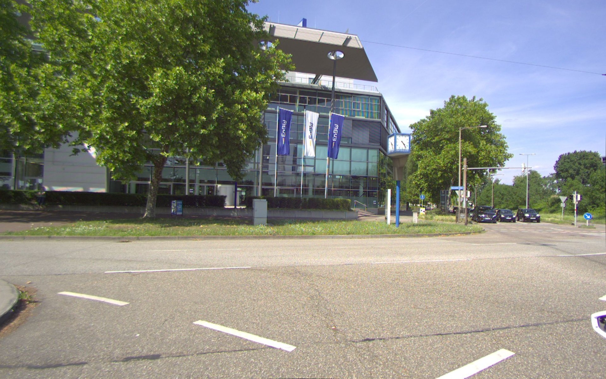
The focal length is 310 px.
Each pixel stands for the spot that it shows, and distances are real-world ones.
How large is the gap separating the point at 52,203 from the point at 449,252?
2838 centimetres

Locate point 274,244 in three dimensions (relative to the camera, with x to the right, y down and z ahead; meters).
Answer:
(-1.05, 1.71, 10.59)

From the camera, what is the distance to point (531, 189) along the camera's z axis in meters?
75.9

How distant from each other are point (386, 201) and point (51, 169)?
36269mm

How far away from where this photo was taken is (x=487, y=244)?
11.0 m

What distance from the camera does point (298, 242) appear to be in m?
10.9

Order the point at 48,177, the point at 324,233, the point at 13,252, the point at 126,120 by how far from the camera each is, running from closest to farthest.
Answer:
1. the point at 13,252
2. the point at 324,233
3. the point at 126,120
4. the point at 48,177

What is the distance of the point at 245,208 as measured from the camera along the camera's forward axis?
27513 millimetres

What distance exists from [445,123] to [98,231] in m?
36.8

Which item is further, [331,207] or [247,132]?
[331,207]

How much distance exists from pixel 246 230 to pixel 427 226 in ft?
31.7

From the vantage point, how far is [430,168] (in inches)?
1538

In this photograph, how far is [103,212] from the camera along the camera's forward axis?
2219 cm

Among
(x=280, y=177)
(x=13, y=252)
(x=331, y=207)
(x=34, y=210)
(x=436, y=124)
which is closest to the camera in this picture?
(x=13, y=252)

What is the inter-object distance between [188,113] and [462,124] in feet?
97.5

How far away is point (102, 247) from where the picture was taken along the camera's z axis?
9287mm

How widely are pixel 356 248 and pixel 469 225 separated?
13852 mm

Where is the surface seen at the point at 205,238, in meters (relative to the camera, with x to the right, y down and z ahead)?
(-3.79, 1.71, 11.77)

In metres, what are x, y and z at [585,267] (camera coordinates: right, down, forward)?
(6.12, 1.58, 6.78)

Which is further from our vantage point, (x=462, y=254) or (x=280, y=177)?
(x=280, y=177)

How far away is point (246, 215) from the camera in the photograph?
22.9 metres

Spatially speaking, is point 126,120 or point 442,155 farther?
point 442,155

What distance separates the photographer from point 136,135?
15.4 meters
